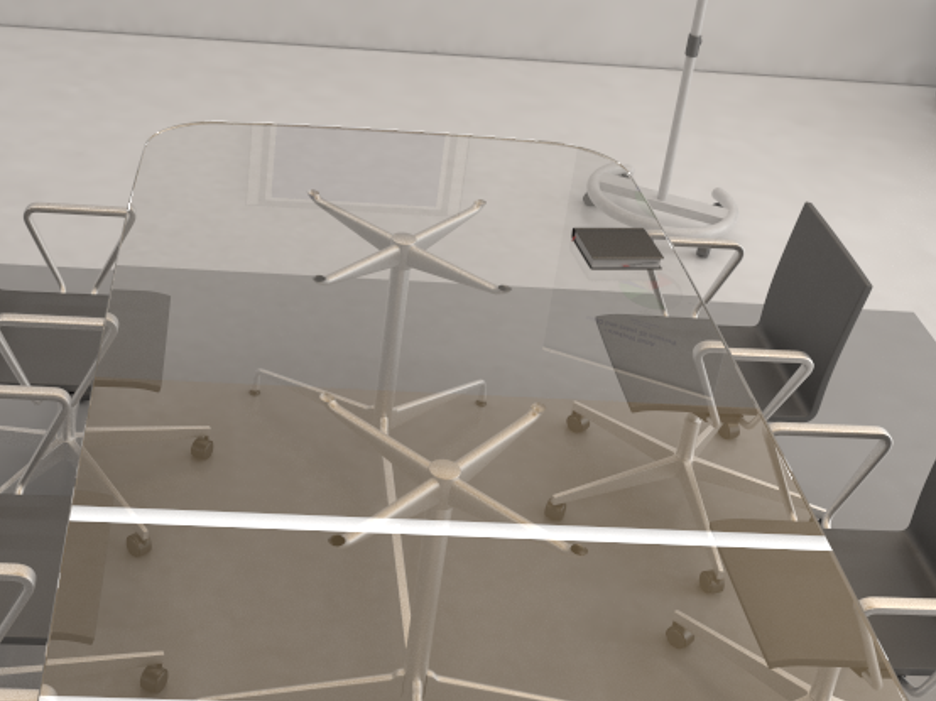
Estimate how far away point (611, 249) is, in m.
3.64
